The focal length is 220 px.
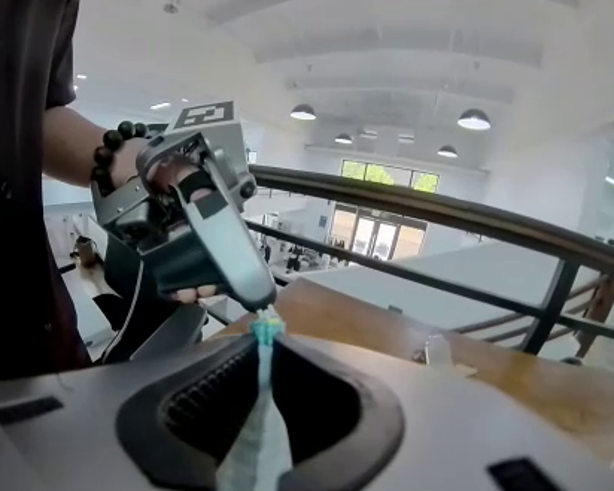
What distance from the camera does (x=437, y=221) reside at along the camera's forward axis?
0.593 m

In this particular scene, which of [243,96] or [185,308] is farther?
[243,96]

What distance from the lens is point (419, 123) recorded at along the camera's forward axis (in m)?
5.290

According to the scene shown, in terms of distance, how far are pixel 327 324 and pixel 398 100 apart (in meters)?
5.907

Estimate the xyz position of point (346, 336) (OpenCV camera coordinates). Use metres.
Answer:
(0.080, 0.177, 0.433)

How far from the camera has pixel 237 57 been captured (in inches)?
140.95

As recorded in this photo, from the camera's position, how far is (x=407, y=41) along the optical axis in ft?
9.294

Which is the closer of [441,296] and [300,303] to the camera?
[300,303]

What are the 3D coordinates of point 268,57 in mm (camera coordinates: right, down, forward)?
(-669, -4038, 3809)

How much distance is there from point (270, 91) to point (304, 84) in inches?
35.61

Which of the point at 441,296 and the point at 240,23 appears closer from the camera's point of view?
the point at 441,296

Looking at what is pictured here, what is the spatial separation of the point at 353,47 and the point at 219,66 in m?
2.748

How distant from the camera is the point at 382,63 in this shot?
3.549m

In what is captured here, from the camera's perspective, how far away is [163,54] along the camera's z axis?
2718mm

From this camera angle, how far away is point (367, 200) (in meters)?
0.654

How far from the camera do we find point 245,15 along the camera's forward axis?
99.51 inches

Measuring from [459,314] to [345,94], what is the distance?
17.200 feet
